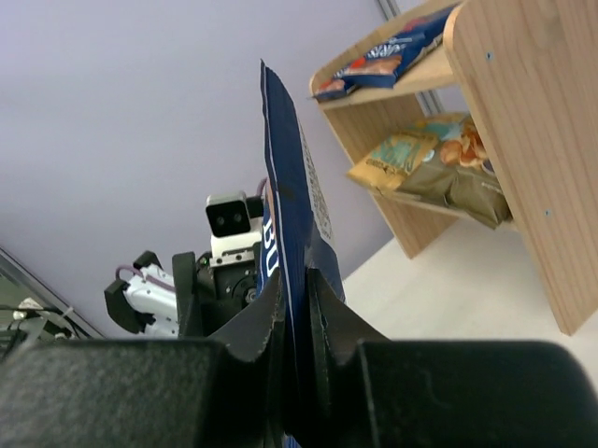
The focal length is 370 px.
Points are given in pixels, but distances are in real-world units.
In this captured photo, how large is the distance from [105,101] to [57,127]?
10.6cm

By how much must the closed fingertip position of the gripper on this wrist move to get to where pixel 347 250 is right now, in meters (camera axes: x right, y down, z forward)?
(0.123, 0.042, 0.853)

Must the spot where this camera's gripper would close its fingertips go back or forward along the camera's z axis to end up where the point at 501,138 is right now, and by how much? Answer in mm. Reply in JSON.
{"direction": "forward", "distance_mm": 257}

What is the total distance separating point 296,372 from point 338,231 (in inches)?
34.86

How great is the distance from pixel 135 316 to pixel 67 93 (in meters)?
0.480

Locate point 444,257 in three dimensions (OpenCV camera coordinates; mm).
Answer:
(319, 66, 822)

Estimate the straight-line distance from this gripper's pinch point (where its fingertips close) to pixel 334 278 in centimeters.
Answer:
1.9

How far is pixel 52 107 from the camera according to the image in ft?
2.350

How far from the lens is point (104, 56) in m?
0.729

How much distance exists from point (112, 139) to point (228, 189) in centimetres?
26.4

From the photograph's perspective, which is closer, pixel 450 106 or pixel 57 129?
pixel 57 129

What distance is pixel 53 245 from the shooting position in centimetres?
76.3

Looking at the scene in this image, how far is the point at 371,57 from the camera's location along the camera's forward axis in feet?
1.847

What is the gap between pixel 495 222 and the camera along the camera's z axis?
456mm

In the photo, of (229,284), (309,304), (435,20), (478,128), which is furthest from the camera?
(435,20)

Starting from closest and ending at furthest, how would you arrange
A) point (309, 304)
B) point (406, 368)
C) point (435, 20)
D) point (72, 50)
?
point (406, 368) < point (309, 304) < point (435, 20) < point (72, 50)

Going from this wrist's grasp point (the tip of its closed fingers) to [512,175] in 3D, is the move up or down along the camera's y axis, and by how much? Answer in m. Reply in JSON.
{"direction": "up", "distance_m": 0.081}

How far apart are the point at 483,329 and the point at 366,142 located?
42.0cm

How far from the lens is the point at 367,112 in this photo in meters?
0.750

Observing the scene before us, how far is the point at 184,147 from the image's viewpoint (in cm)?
81.3

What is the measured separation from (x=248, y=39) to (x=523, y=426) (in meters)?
0.906

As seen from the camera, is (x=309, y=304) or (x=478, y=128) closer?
(x=309, y=304)

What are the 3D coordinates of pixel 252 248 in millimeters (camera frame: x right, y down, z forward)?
(-51, 21, 376)

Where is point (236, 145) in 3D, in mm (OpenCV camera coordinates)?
(-153, -193, 850)

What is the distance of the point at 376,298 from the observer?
2.759 feet

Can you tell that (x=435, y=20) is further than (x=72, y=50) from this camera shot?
No

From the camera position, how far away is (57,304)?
77.4 cm
